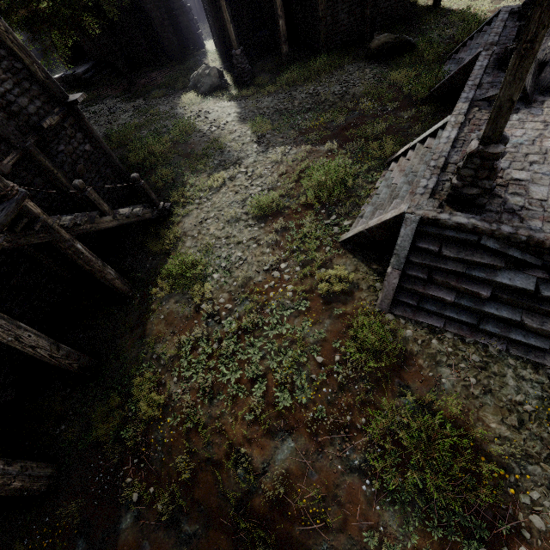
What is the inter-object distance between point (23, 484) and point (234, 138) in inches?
518

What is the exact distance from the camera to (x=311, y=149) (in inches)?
434

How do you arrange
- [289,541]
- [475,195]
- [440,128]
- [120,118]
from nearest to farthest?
[289,541]
[475,195]
[440,128]
[120,118]

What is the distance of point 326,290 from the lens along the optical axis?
23.3 ft

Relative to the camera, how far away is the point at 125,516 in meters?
5.57

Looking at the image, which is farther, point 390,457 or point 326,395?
point 326,395

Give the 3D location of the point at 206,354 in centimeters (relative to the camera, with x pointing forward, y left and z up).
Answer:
(689, 171, -199)

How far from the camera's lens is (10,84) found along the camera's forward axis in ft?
25.3

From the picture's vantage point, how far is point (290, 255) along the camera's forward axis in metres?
8.10

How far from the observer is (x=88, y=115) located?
1753 cm

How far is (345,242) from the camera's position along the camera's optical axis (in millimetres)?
7797

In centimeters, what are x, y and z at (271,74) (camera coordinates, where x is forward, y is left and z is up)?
(1664, 23, 1214)

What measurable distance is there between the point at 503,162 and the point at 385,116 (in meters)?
6.21

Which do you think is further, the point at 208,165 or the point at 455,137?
the point at 208,165

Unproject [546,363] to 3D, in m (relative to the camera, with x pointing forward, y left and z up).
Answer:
(5.14, -5.08, -1.65)

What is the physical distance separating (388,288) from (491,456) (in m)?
3.38

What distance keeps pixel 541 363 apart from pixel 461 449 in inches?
93.3

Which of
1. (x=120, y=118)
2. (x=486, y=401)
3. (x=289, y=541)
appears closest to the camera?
(x=289, y=541)

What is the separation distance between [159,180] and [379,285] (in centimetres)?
983

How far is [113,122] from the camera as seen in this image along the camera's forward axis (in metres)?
16.1

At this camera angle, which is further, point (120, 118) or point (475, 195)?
point (120, 118)

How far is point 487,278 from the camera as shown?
5.39 m

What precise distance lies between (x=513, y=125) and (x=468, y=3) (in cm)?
1565
